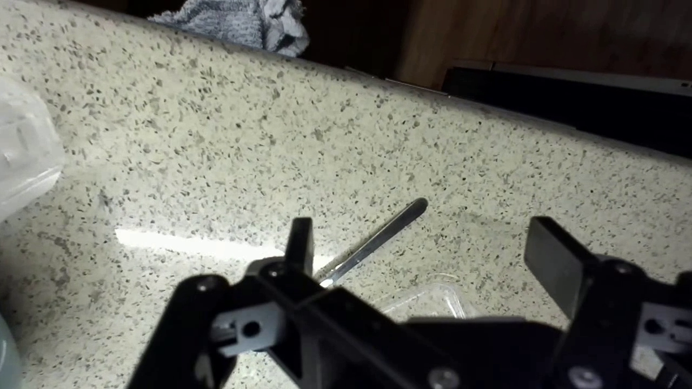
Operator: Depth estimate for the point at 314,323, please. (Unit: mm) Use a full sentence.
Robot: The range from the camera to the point at 314,323 is 90 millimeters.
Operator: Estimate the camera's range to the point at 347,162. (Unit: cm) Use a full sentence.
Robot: The z-distance from the camera to the point at 347,162 is 30.4 centimeters.
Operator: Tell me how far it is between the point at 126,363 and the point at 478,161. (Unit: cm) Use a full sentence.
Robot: In the real scene, the point at 126,363 and the point at 478,161 are separated by 33.6 centimeters, point to point.
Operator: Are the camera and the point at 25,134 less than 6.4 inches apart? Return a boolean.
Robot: False
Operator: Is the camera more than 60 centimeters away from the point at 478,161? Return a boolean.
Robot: False
